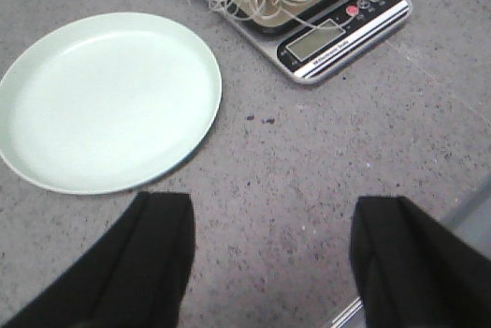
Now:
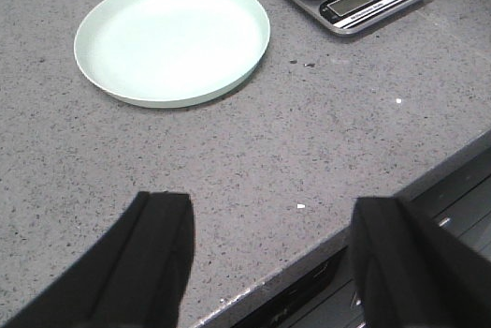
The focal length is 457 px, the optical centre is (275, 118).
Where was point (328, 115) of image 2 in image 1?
[291, 188]
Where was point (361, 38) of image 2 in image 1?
[326, 82]
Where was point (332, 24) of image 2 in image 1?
[292, 73]
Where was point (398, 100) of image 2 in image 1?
[368, 164]
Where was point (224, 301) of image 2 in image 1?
out of view
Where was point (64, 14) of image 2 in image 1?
out of view
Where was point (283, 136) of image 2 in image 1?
[241, 220]
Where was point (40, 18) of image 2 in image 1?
out of view
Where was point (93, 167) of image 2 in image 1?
[24, 278]
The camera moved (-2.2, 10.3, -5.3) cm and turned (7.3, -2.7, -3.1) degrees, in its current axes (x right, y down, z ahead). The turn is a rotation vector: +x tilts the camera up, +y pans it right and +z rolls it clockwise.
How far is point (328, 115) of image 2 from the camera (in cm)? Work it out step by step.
In image 1: (291, 188)
Lens distortion: small
With the camera's turn undone = (291, 188) rotated by (-7.3, 2.7, 3.1) degrees = (308, 251)
Disparity in y = 251 - 115 = 136 px
Pixels from centre = 251 - 118 = 133 px
Depth = (focal length · move down - pixels from centre · move ahead) / disparity = (457 · 10.3 - 133 · (-5.3)) / 136 = (4707.1 - (-704.9)) / 136 = 5412 / 136 = 39.8 cm
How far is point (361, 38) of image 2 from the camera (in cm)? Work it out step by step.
In image 1: (326, 82)
Lens distortion: small
With the camera's turn undone = (326, 82) rotated by (-7.3, 2.7, 3.1) degrees = (348, 144)
Disparity in y = 144 - 38 = 106 px
Pixels from centre = 144 - 118 = 26 px
Depth = (focal length · move down - pixels from centre · move ahead) / disparity = (457 · 10.3 - 26 · (-5.3)) / 106 = (4707.1 - (-137.8)) / 106 = 4844.9 / 106 = 45.7 cm
